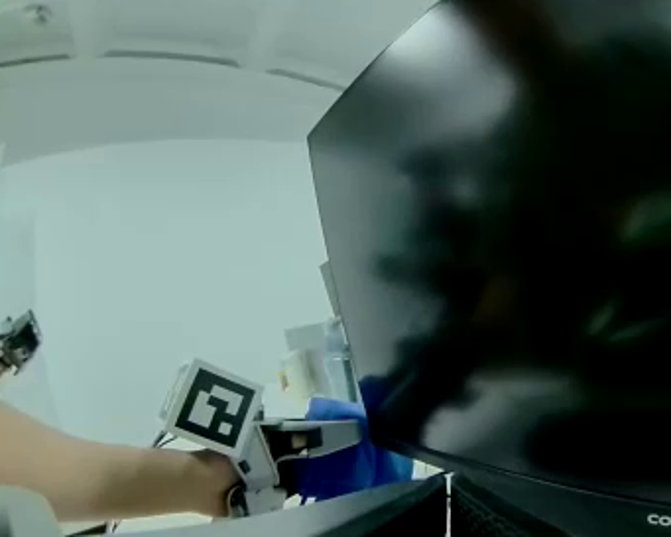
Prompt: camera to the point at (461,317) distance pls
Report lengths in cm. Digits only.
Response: 17.9

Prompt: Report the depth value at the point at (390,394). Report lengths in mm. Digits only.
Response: 264

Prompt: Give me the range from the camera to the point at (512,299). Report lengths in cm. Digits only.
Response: 14.4

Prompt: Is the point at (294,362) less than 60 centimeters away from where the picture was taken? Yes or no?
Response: no

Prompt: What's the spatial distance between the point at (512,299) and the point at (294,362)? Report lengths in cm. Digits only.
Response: 102.4

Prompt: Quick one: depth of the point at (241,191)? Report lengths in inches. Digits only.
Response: 87.5

